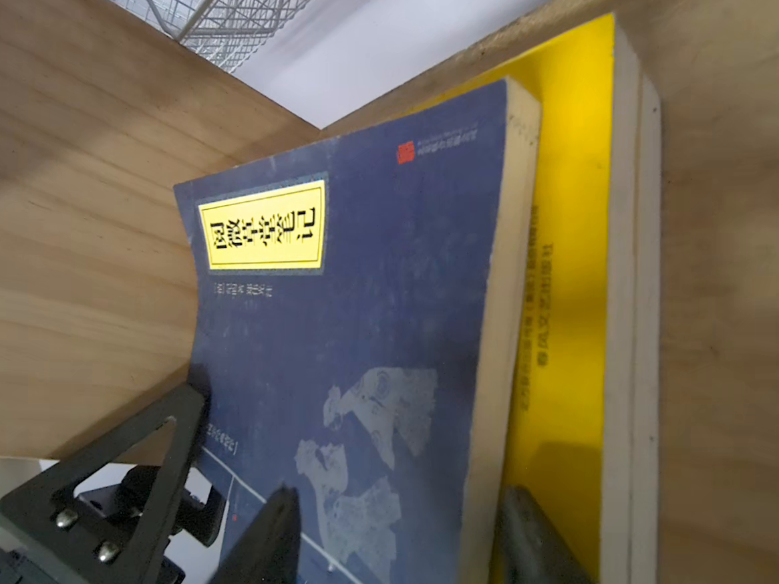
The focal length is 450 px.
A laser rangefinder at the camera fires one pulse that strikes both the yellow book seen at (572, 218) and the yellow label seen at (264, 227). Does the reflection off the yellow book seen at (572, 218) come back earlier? yes
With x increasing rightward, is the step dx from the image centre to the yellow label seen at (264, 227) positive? no
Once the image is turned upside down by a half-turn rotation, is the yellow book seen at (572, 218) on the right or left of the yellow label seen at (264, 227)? left
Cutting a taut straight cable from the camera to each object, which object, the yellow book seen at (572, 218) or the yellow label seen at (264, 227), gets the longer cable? the yellow label
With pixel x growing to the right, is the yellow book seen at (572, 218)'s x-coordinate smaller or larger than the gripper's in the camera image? larger
